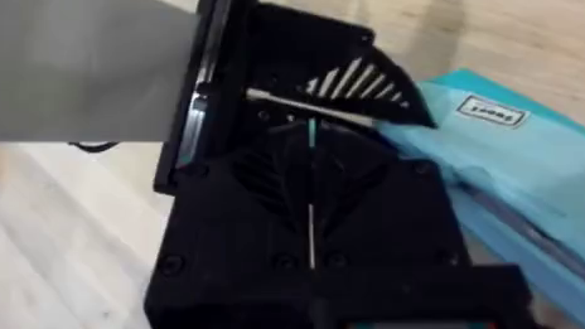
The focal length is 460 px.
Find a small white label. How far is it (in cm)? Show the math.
Position in the image: (475, 107)
Opposite edges: (462, 103), (522, 122)
Size in pixels = √((522 − 462)² + (122 − 103)²) = 63 px
Actual size ≈ 3.2 cm
Depth = focal length × actual size / size in pixels = 460 × 3.2 / 63 = 23.4 cm
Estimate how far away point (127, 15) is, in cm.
15.5
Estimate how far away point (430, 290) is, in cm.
10.0
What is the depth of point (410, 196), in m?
0.14
